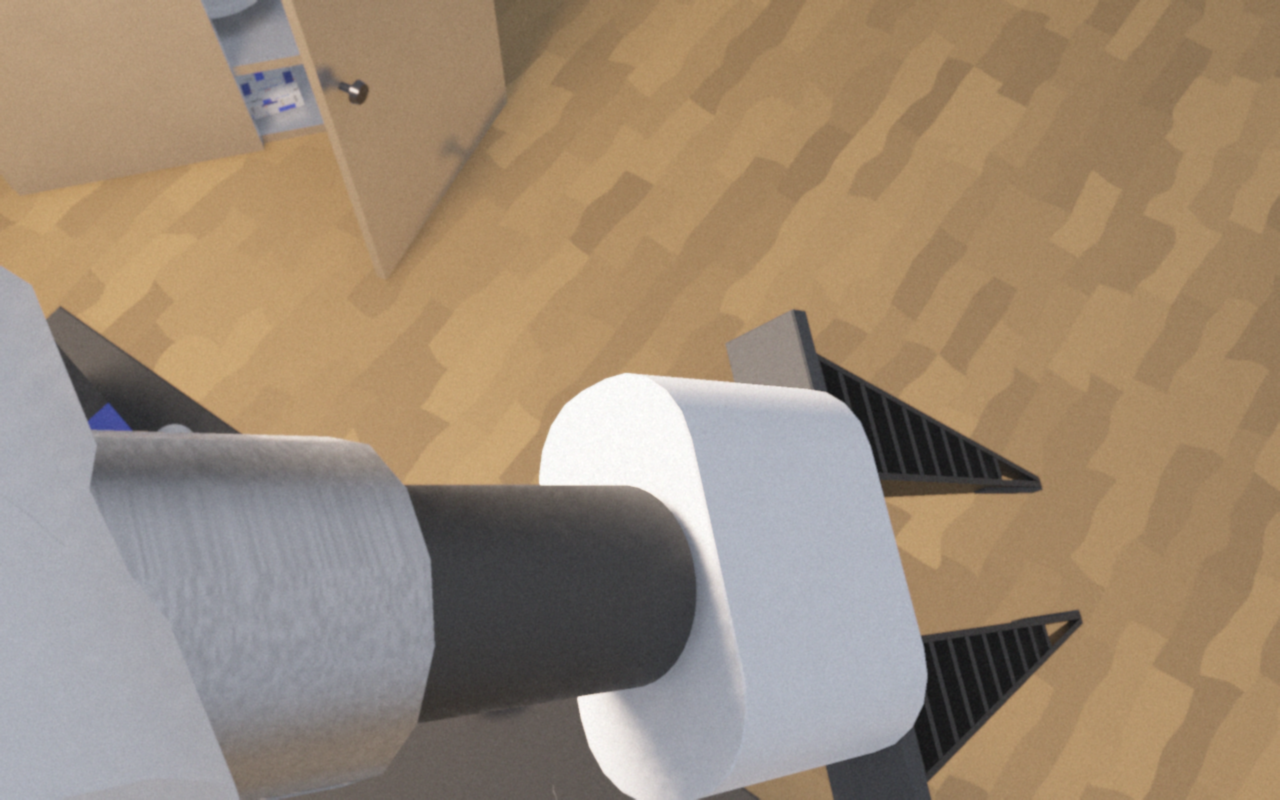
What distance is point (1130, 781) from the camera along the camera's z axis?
1373 mm

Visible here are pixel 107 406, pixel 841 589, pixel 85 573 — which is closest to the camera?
pixel 85 573

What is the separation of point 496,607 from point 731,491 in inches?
2.46

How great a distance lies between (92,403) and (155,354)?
3.248ft

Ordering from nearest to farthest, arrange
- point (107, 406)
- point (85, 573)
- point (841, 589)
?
point (85, 573) → point (841, 589) → point (107, 406)

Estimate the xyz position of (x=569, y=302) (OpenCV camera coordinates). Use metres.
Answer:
(-0.095, -0.131, 1.648)

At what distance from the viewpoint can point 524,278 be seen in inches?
65.53

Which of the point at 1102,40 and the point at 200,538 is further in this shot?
the point at 1102,40

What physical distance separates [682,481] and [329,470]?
80mm

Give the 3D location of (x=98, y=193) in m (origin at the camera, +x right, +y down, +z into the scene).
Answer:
(-0.762, -0.291, 1.723)

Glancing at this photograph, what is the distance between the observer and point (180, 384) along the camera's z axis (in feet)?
5.215

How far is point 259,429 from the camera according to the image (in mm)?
1561

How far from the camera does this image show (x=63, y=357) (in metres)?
0.638

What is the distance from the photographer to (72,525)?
0.479ft

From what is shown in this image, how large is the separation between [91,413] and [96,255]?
43.54 inches

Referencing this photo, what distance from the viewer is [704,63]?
1.835 metres

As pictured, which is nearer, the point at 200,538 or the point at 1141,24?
the point at 200,538

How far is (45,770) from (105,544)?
35 millimetres

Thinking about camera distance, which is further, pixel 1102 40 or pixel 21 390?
pixel 1102 40

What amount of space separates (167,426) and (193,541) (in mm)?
624

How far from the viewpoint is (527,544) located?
0.209 metres

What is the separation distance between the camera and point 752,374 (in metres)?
0.311

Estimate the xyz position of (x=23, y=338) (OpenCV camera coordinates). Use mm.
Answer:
(-82, -8, 164)
